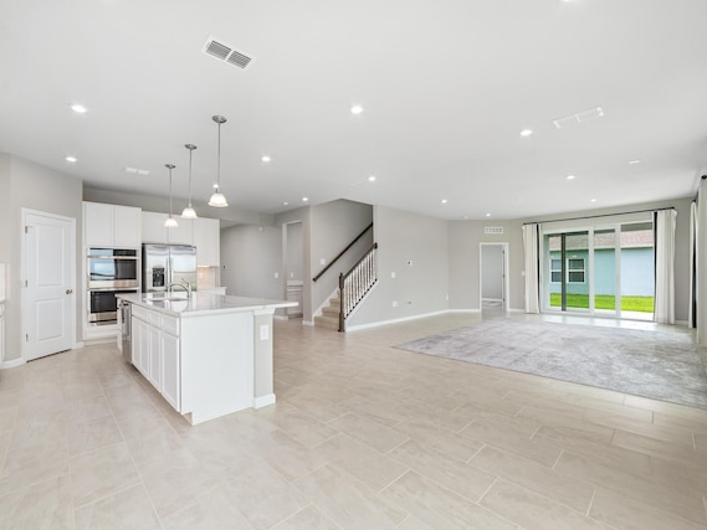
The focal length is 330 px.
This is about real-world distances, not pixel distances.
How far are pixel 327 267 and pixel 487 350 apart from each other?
4.24m

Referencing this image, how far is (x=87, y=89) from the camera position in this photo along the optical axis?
2789 mm

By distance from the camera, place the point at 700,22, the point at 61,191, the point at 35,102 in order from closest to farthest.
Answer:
the point at 700,22
the point at 35,102
the point at 61,191

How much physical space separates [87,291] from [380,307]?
19.1ft

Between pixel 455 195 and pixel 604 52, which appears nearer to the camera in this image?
pixel 604 52

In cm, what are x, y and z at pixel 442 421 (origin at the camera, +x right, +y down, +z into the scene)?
(77, 136, 290)

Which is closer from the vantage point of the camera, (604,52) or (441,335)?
(604,52)

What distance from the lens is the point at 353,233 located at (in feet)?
29.9

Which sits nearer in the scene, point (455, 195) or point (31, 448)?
point (31, 448)

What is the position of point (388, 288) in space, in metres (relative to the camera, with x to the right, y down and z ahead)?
(0.85, 0.58, 8.21)

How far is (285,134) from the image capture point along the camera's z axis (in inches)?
152

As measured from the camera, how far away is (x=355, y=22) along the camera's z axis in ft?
7.00

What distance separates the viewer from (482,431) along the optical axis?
273 centimetres

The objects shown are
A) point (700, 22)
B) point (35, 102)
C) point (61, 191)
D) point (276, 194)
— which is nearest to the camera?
point (700, 22)

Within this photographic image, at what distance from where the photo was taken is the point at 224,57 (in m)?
2.41

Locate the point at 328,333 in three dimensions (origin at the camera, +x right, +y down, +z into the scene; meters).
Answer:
(-0.53, 1.42, 6.82)

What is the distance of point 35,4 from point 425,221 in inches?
345

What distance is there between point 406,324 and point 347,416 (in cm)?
529

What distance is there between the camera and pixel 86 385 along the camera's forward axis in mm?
3644

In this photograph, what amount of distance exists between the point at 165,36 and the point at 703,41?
377cm

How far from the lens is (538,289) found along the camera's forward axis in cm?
996

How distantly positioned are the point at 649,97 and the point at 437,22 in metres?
2.44

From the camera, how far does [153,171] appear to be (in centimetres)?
511
